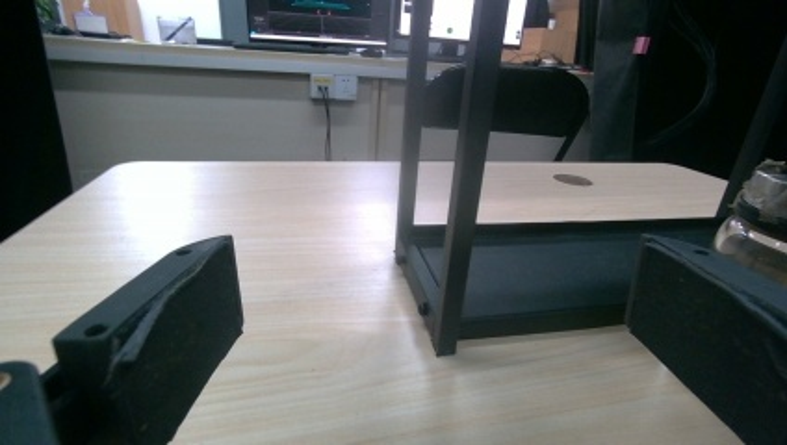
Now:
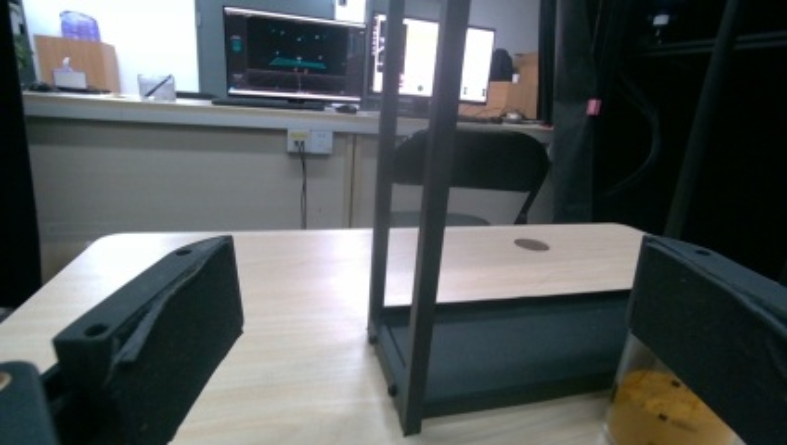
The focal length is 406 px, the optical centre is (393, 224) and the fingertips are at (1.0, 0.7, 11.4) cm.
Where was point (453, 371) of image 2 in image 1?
[493, 292]
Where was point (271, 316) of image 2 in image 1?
[291, 237]
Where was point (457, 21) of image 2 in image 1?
out of view
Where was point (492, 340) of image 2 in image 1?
[537, 263]
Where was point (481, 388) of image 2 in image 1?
[525, 310]
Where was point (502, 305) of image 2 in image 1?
[546, 230]
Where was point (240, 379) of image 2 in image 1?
[255, 294]
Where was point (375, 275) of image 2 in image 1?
[404, 199]
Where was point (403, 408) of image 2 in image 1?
[436, 328]
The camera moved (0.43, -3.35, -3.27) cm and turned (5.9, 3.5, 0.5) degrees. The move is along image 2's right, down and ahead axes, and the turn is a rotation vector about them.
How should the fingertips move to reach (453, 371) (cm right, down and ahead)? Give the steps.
Same point in image 1: (493, 292)
Lens distortion: small
With the camera's turn undone = (493, 292) rotated by (-5.9, -3.5, -0.5) degrees = (470, 334)
Shift in y = 334 - 371 = -37 px
Pixels from centre = 334 - 224 = 110 px
Depth = (focal length * move down - pixels from centre * move ahead) / shift = (406 * (-3.35) - 110 * (-3.27)) / (-37) = (-1360.1 - (-359.7)) / (-37) = -1000.4 / (-37) = 27.0 cm
Right of the camera = (x - centre x) * depth / focal length = (453 - 393) * 27.0 / 406 = 4.0 cm
Down from the camera = (y - centre y) * depth / focal length = (371 - 224) * 27.0 / 406 = 9.8 cm
From the fingertips = (right, down, depth) - fingertips = (4.0, 9.8, 27.0) - (1.0, 0.7, 11.4) = (3.0, 9.1, 15.6) cm
Between the fingers? no
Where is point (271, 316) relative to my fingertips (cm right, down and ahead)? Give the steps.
Same point in image 1: (291, 237)
Lens distortion: small
With the camera's turn undone = (291, 237) rotated by (-5.9, -3.5, -0.5) degrees = (263, 281)
Shift in y = 281 - 316 = -35 px
Pixels from centre = 281 - 224 = 57 px
Depth = (focal length * move down - pixels from centre * move ahead) / shift = (406 * (-3.35) - 57 * (-3.27)) / (-35) = (-1360.1 - (-186.39)) / (-35) = -1173.71 / (-35) = 33.5 cm
Right of the camera = (x - centre x) * depth / focal length = (271 - 393) * 33.5 / 406 = -10.1 cm
Down from the camera = (y - centre y) * depth / focal length = (316 - 224) * 33.5 / 406 = 7.6 cm
From the fingertips = (right, down, depth) - fingertips = (-10.1, 7.6, 33.5) - (1.0, 0.7, 11.4) = (-11.1, 6.9, 22.1) cm
Between the fingers? no
